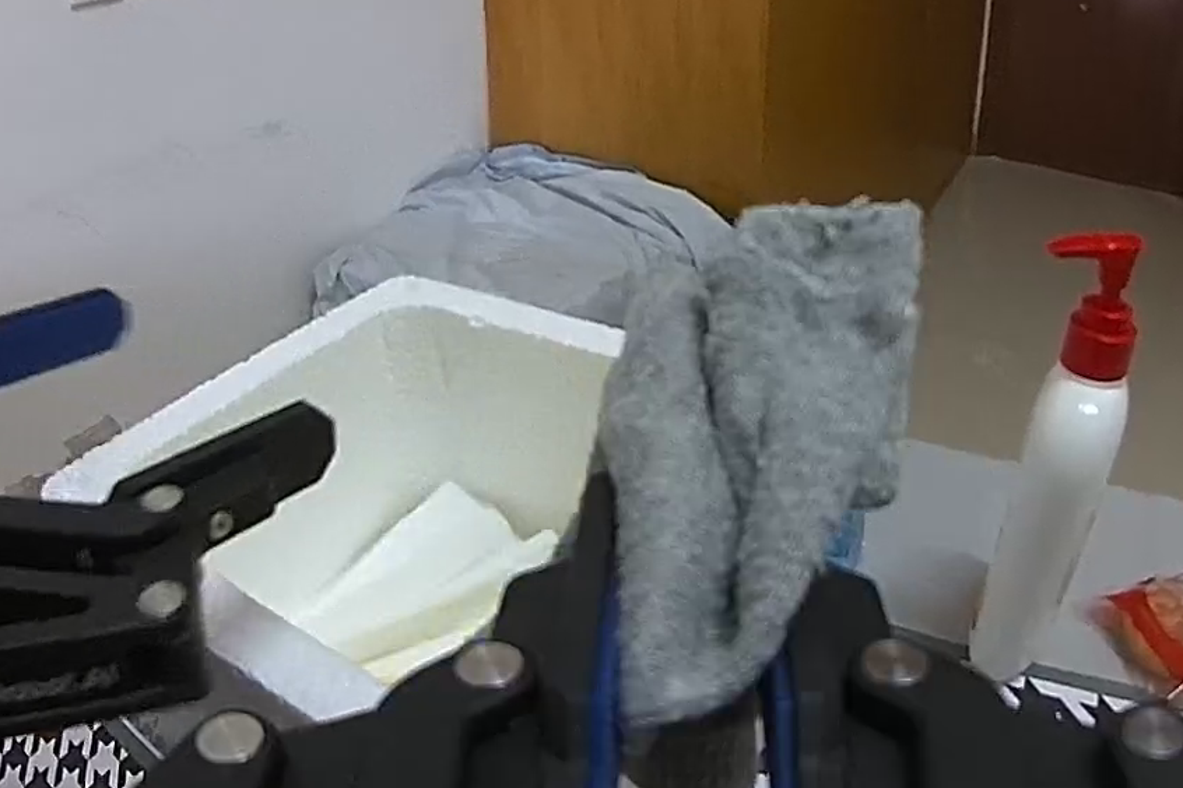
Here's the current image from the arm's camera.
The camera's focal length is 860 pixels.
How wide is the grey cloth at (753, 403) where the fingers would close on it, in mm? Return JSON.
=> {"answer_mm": 37}
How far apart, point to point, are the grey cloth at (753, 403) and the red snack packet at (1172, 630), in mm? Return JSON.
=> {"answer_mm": 341}
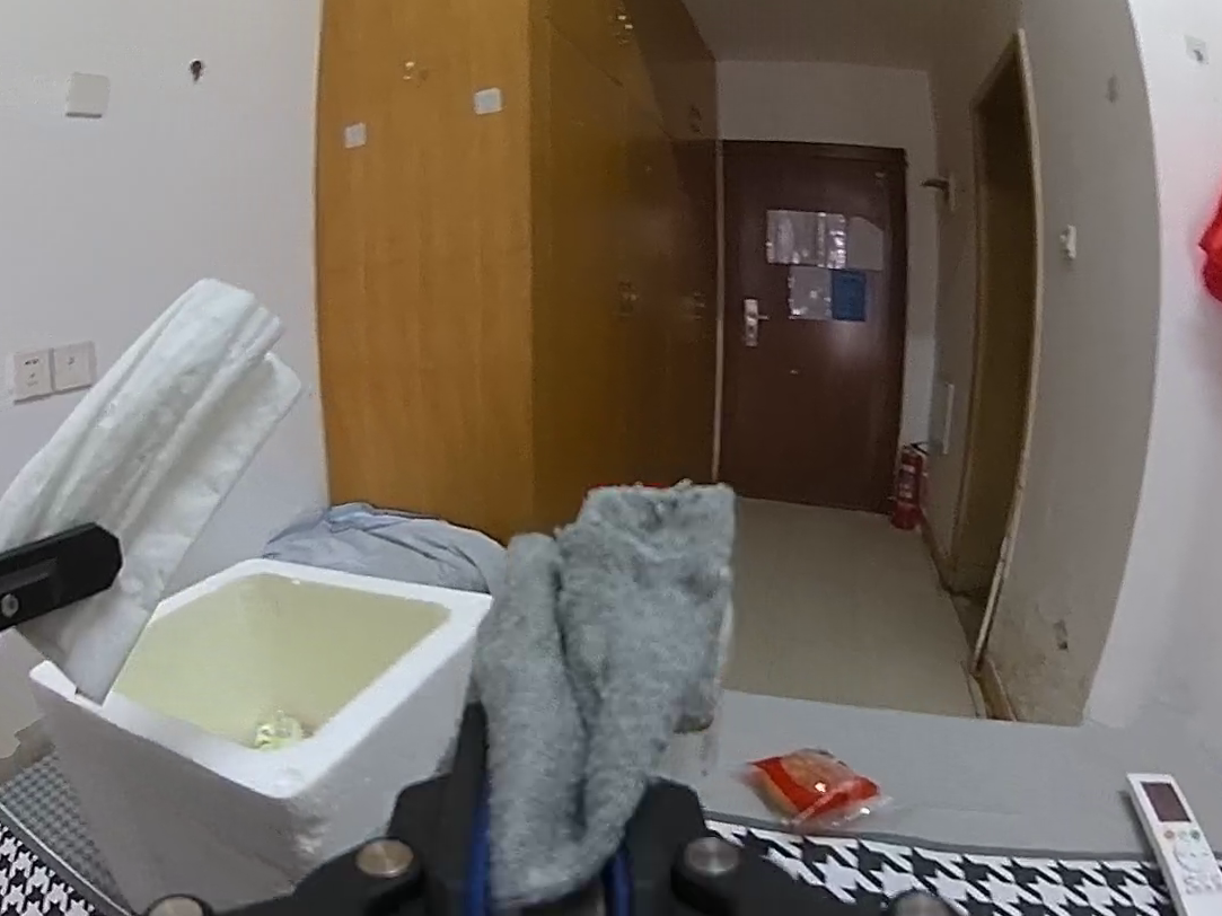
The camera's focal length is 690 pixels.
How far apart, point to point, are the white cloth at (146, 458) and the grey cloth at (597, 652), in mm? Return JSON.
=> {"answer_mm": 142}
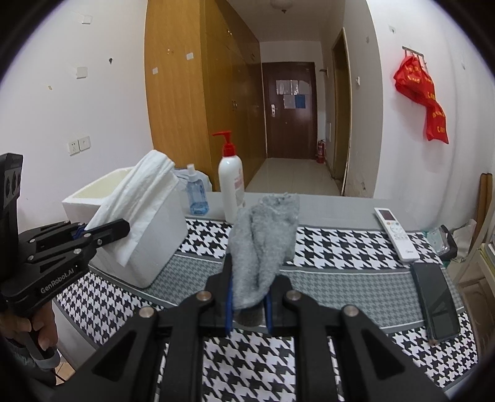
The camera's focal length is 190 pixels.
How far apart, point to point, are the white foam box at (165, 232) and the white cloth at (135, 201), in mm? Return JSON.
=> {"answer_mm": 161}
